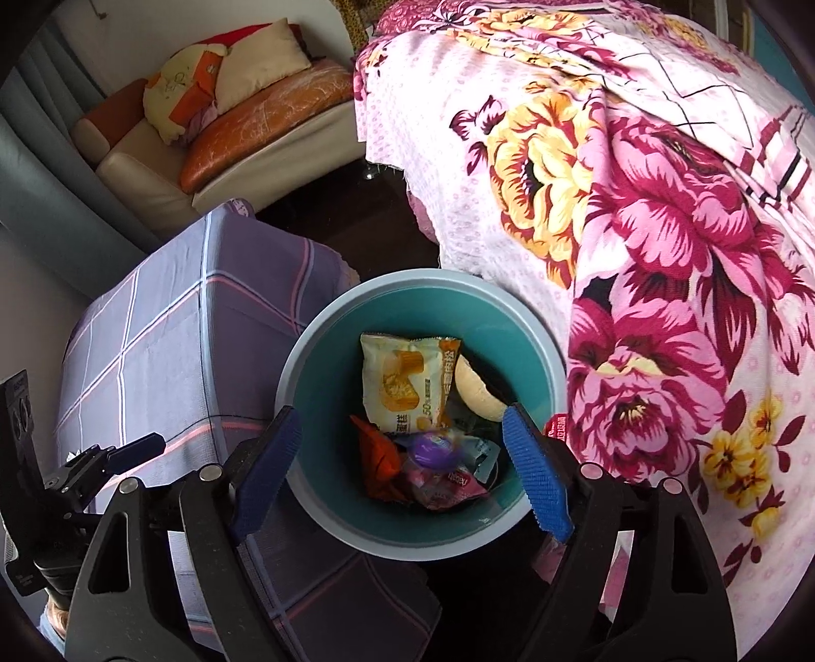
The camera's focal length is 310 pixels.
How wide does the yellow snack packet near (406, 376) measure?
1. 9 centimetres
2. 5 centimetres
1
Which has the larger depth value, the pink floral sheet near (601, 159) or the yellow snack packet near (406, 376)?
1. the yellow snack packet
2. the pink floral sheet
1
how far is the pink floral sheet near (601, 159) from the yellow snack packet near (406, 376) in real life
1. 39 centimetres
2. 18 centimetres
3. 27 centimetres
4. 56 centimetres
3
